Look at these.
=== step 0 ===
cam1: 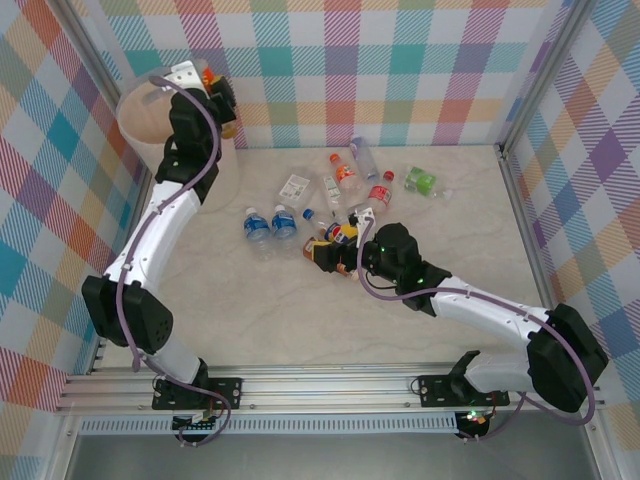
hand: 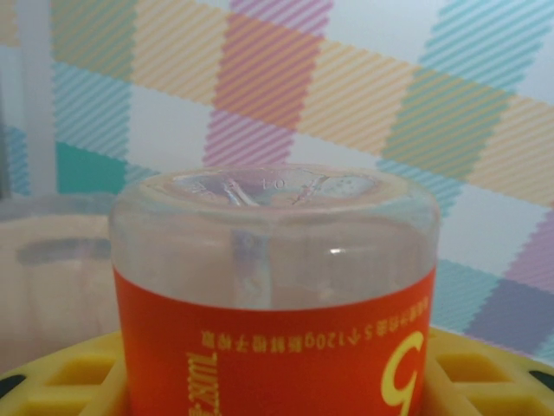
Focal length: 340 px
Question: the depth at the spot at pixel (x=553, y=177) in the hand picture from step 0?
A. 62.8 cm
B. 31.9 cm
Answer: B

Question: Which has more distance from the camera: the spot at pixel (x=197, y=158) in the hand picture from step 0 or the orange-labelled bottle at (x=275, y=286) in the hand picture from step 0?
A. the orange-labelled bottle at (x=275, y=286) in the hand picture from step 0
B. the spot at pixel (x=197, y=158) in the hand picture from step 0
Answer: B

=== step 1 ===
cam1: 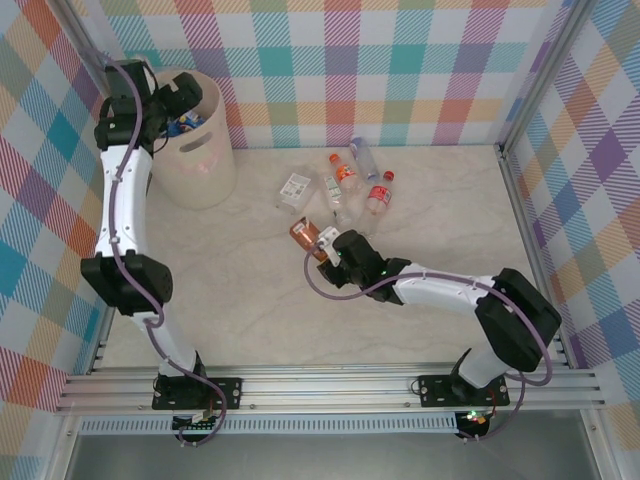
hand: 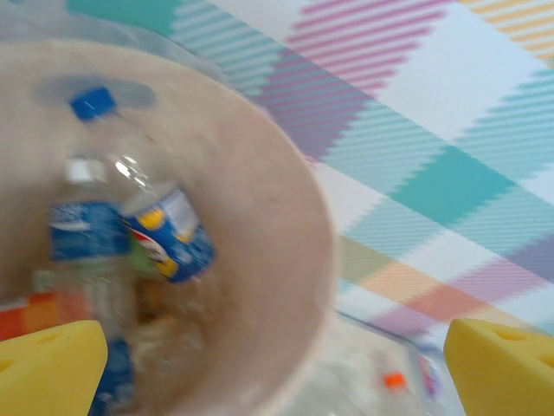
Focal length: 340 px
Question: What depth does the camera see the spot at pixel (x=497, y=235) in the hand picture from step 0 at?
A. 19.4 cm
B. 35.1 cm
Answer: B

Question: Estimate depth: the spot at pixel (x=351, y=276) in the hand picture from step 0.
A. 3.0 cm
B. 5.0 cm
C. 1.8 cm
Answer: B

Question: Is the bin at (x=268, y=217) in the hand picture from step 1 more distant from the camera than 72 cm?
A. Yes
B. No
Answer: B

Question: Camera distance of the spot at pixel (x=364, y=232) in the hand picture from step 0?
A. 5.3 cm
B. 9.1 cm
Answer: A

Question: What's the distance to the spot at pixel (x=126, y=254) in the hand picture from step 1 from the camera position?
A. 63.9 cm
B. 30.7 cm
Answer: B

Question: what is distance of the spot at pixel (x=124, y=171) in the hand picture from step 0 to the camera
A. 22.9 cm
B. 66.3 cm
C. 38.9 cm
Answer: C

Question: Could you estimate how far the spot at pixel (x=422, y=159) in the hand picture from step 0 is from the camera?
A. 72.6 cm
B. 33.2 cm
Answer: B

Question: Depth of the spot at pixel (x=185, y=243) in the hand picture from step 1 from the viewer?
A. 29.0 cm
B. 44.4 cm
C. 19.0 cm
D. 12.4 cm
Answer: A

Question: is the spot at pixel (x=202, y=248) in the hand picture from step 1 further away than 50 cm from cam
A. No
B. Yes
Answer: A

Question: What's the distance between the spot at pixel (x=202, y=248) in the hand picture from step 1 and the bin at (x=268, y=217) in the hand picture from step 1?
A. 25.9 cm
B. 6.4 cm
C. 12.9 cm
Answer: B

